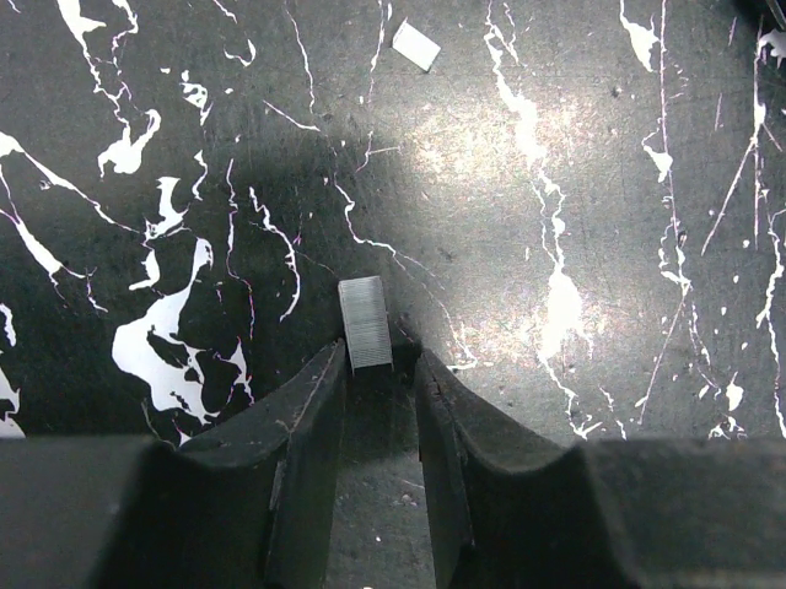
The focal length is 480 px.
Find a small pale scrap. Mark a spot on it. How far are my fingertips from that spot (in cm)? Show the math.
Where the fingertips would meet: pixel (378, 358), depth ≈ 14.9 cm
Small pale scrap: pixel (361, 295), depth ≈ 14.7 cm
Forward = object depth - fingertip depth = 14.7 - 14.9 = -0.2 cm
Right of the fingertips ≈ -0.5 cm
Down from the fingertips ≈ -2.0 cm
Total distance = sqrt(forward^2 + right^2 + down^2) = sqrt((-0.2)^2 + (-0.5)^2 + (-2.0)^2) = 2.1 cm
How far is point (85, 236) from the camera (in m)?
0.140
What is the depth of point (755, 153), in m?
0.142
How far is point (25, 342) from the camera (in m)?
0.146
